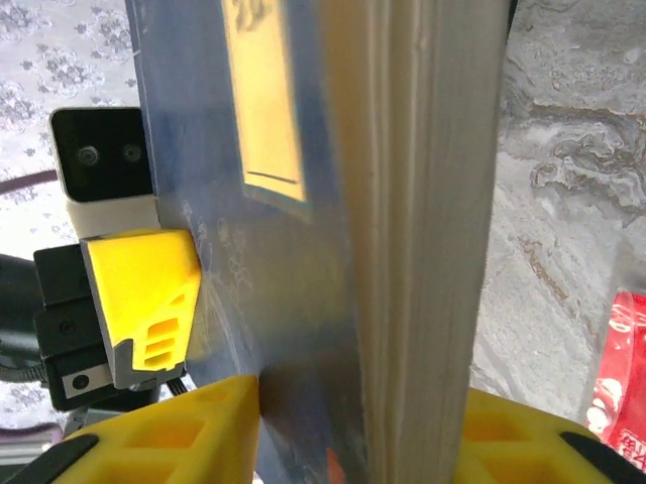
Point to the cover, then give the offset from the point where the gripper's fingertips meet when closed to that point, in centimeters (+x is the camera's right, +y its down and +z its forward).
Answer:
(292,262), offset (-0.7, -3.2, -2.6)

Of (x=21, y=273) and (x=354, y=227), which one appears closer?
(x=354, y=227)

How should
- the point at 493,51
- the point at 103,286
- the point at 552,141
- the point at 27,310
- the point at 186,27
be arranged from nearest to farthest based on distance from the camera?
the point at 493,51 → the point at 186,27 → the point at 103,286 → the point at 27,310 → the point at 552,141

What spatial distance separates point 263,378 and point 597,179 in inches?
11.65

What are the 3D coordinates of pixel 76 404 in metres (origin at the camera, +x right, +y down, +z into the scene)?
(-0.102, 0.067, 0.160)

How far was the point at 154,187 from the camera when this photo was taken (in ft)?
0.490

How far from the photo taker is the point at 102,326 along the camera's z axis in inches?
5.03

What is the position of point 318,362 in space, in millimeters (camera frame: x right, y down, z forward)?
(-1, 20, 64)

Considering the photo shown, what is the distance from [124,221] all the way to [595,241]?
303mm

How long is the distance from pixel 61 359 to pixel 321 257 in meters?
0.155

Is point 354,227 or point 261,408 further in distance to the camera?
point 261,408

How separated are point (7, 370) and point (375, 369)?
278 mm

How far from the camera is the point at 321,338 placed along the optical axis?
62 millimetres

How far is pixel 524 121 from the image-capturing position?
35.7 cm

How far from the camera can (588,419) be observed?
266 mm

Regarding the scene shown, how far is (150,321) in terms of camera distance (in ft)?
0.390

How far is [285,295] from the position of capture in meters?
0.071

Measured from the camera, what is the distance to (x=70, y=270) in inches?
6.37
